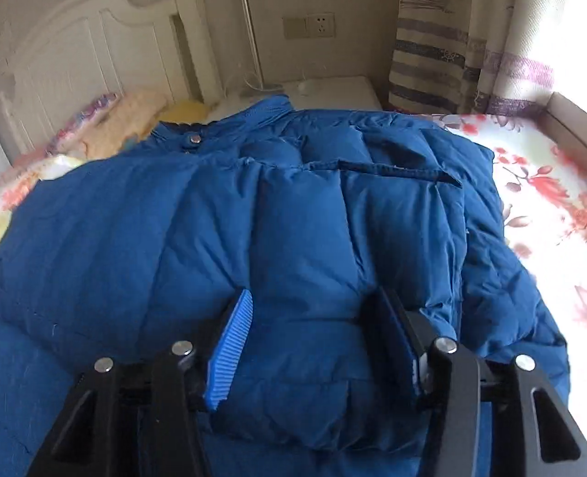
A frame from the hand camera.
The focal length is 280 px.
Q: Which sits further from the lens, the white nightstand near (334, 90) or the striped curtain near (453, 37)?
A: white nightstand
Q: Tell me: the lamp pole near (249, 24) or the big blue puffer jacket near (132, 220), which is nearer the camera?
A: big blue puffer jacket
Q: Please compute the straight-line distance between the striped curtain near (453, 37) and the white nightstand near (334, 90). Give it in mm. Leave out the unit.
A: 401
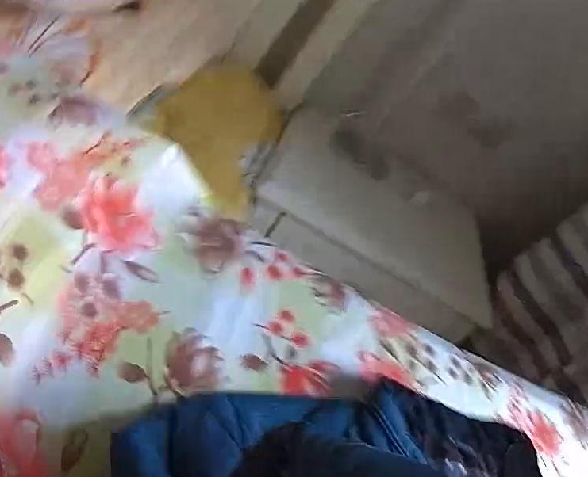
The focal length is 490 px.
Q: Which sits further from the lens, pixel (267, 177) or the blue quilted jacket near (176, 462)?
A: pixel (267, 177)
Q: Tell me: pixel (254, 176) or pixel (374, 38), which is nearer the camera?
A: pixel (254, 176)
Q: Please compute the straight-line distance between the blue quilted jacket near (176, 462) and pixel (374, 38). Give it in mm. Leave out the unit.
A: 918
